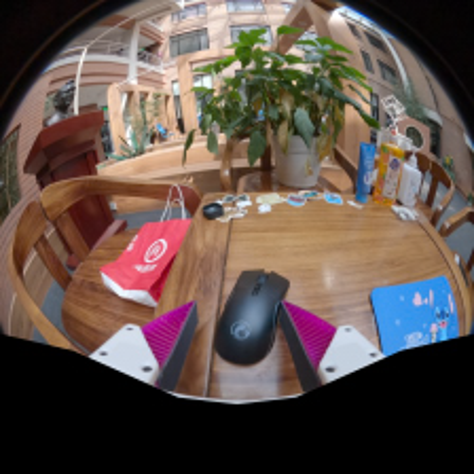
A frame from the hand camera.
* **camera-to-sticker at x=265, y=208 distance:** 40 centimetres
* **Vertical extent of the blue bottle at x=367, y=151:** 15 centimetres
